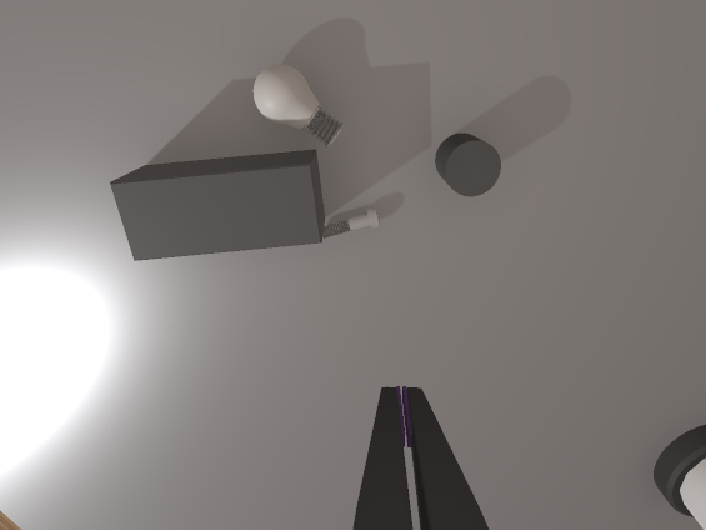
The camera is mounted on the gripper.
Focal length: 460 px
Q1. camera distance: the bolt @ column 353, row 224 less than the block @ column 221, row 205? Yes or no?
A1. No

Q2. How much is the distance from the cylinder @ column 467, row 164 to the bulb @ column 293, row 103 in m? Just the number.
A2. 0.098

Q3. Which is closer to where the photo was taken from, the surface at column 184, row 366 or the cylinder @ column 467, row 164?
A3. cylinder @ column 467, row 164

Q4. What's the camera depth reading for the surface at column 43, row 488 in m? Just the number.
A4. 0.374

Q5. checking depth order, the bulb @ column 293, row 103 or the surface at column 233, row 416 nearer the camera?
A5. bulb @ column 293, row 103

